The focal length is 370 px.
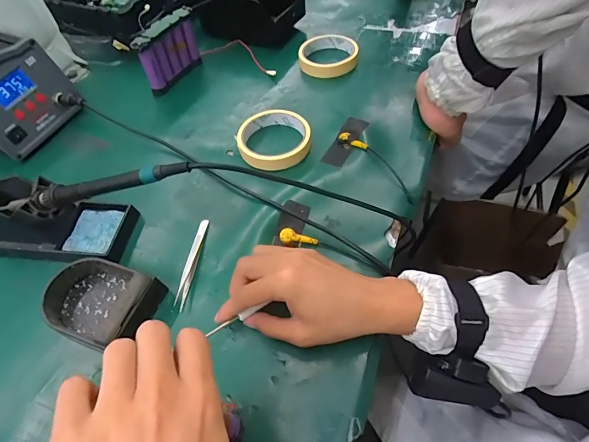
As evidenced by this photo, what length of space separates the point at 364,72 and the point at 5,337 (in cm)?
55.0

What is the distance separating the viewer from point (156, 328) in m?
0.211

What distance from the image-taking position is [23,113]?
0.493 meters

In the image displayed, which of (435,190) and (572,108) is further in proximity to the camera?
(435,190)

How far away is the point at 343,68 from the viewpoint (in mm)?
555

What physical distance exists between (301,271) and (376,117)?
0.917ft

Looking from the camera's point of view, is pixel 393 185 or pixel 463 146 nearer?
pixel 393 185

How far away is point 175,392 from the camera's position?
182 mm

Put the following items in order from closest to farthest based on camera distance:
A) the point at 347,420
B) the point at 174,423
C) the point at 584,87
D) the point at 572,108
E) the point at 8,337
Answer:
the point at 174,423 < the point at 347,420 < the point at 8,337 < the point at 584,87 < the point at 572,108

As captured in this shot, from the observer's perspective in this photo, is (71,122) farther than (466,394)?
Yes

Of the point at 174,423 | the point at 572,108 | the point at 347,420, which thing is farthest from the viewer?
the point at 572,108

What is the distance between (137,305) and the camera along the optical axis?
13.46 inches

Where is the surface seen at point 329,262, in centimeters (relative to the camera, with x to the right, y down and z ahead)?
(3.1, 3.7, 33.4)

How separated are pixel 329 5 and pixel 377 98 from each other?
29.7 cm

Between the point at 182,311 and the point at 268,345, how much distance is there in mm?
92

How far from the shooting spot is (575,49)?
0.463m

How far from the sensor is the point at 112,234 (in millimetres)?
407

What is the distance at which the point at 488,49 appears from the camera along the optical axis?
1.225ft

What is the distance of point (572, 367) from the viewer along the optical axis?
313mm

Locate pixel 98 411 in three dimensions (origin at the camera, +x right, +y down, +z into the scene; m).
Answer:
(-0.088, 0.086, 0.169)

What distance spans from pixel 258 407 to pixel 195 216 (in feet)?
0.721

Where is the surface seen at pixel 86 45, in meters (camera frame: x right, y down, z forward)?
(-0.349, -0.294, 0.627)

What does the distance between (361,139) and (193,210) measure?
0.726 feet
